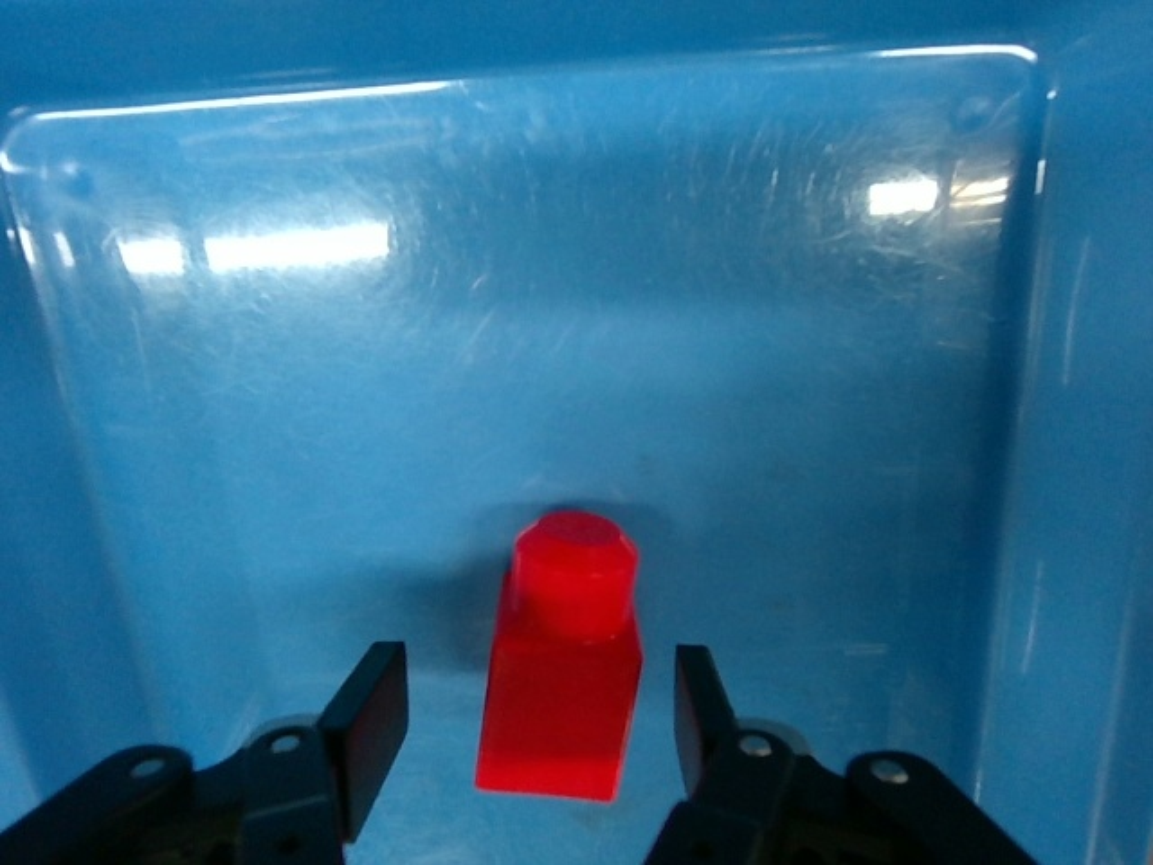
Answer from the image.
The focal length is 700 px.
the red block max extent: 6.2 centimeters
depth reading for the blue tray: 15.9 centimeters
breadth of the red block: 3.1 centimeters
